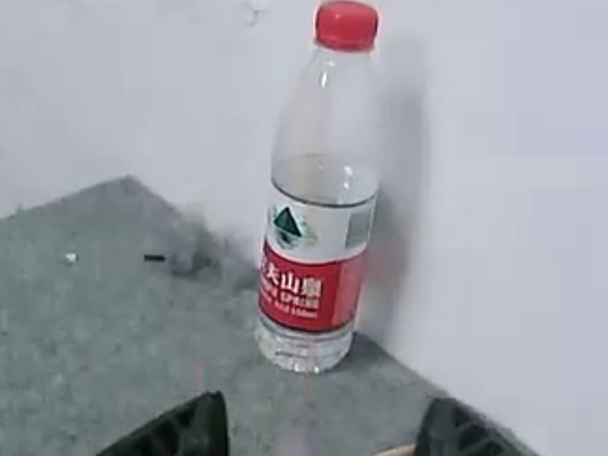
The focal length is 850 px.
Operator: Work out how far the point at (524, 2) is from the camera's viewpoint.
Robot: 0.421 meters
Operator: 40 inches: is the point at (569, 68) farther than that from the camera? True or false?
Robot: False
